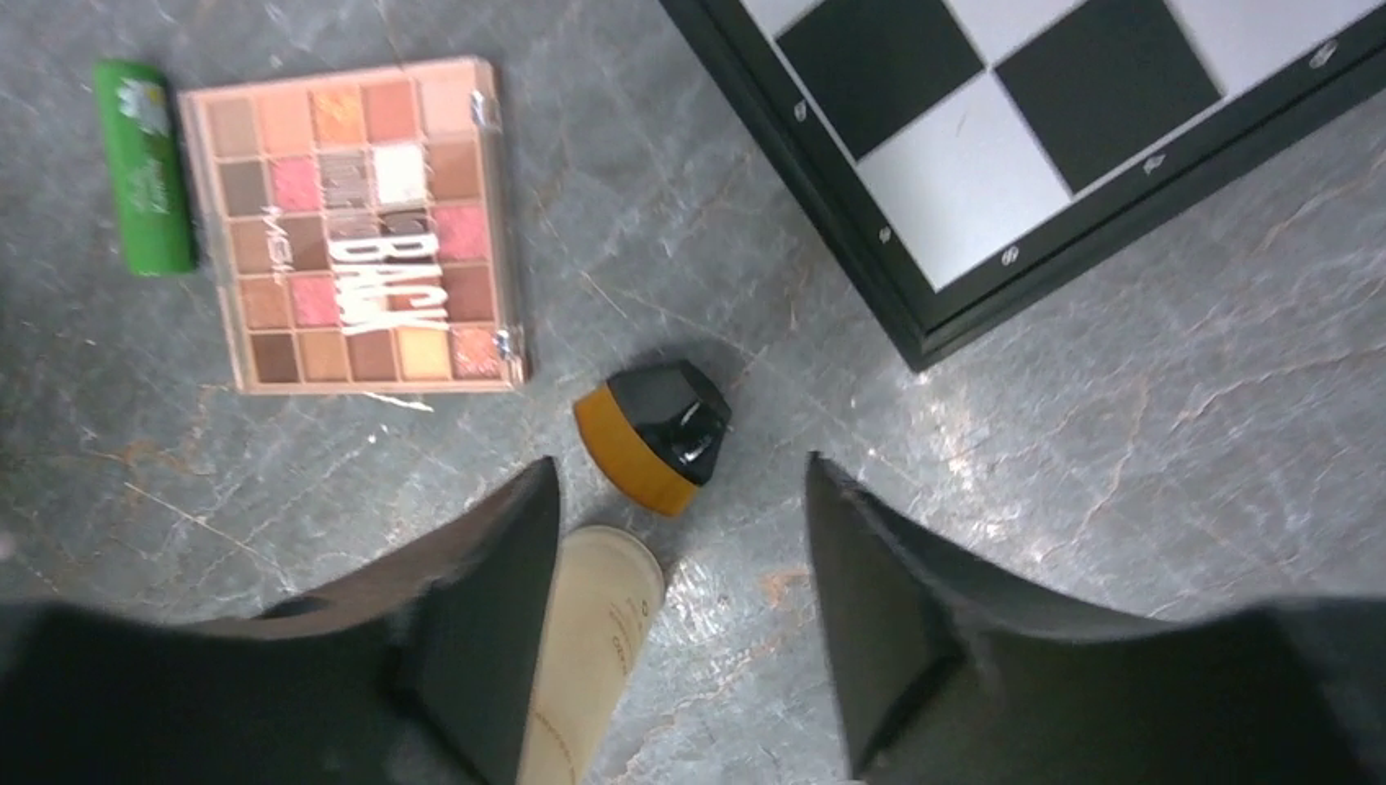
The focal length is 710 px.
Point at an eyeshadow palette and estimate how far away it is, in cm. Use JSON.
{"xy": [350, 226], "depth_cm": 22.9}
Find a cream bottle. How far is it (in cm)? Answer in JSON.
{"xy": [594, 646], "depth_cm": 18.7}
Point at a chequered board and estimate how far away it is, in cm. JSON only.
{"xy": [1045, 131], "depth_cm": 15.9}
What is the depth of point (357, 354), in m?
0.241
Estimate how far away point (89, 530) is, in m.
0.291
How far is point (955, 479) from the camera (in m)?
0.217
